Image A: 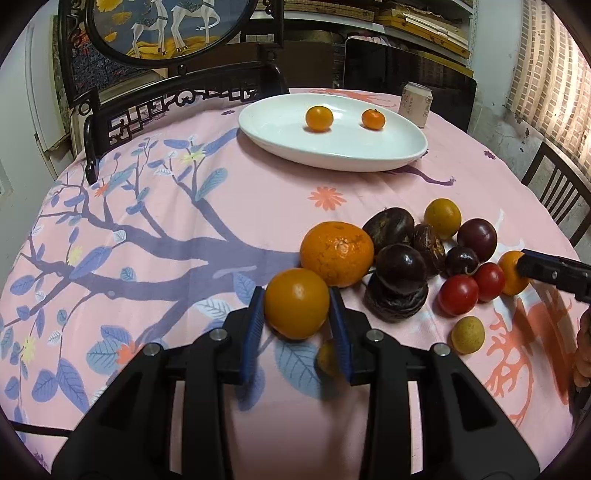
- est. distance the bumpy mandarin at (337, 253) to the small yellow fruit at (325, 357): 0.056 metres
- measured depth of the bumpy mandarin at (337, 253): 0.122 metres
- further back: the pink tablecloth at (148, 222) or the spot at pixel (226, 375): The pink tablecloth at (148, 222)
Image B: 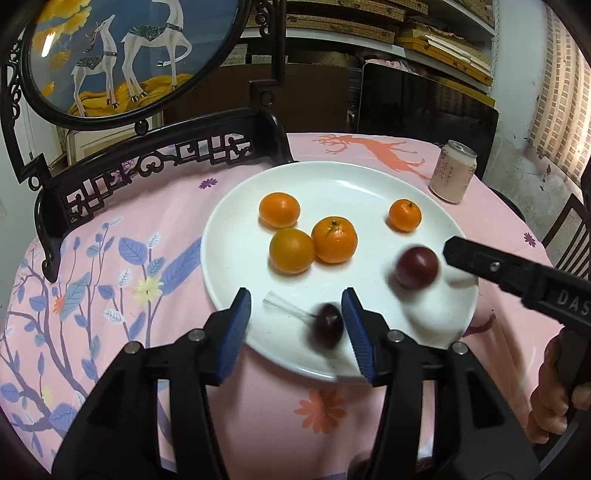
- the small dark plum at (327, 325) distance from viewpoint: 0.132 metres
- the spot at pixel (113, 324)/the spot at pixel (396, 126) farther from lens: The spot at pixel (396, 126)
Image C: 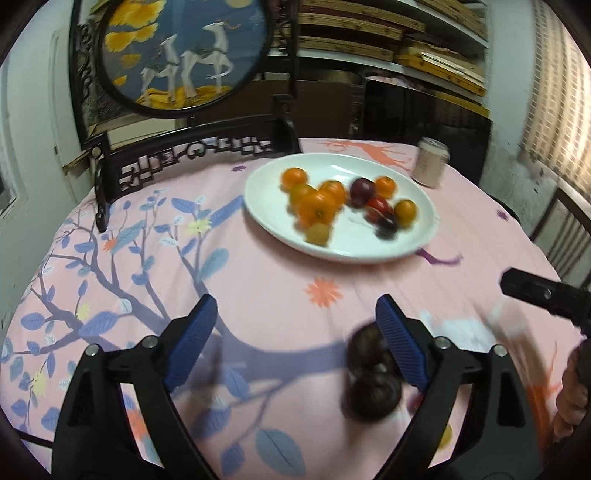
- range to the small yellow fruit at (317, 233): 0.231 metres
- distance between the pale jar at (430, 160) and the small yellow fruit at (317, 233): 0.307 metres
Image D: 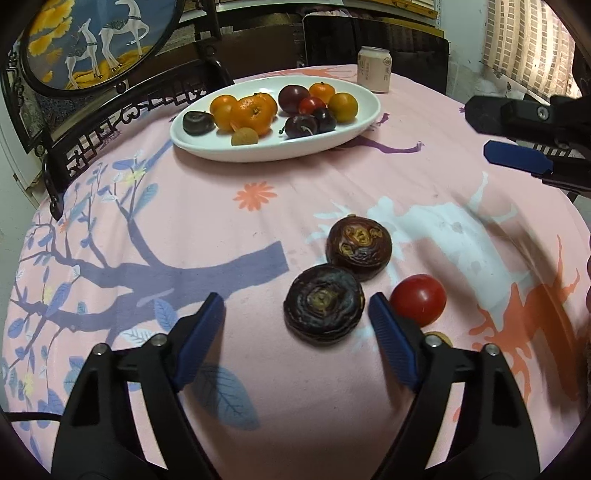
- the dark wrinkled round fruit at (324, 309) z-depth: 0.101 metres
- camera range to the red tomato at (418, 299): 0.097 metres
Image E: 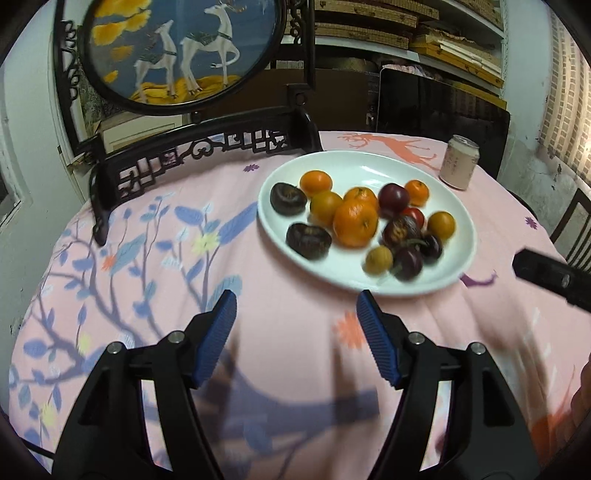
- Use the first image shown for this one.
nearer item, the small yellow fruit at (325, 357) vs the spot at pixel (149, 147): The small yellow fruit at (325, 357)
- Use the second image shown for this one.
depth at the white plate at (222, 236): 0.194 metres
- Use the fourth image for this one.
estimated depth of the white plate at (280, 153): 0.174 metres
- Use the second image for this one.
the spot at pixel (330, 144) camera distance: 0.414 metres
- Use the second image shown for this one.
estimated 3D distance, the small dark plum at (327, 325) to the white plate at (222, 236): 0.118 metres
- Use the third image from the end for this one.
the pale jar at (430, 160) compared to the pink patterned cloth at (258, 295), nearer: The pink patterned cloth
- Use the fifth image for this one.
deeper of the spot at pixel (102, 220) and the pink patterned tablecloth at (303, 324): The spot at pixel (102, 220)
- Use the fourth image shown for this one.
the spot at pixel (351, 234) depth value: 0.128 metres
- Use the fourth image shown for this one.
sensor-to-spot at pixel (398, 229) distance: 0.151 metres
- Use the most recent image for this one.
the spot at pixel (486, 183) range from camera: 0.360 metres
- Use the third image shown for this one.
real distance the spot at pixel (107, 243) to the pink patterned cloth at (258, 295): 0.236 metres
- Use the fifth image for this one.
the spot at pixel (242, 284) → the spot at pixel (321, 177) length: 0.157 metres
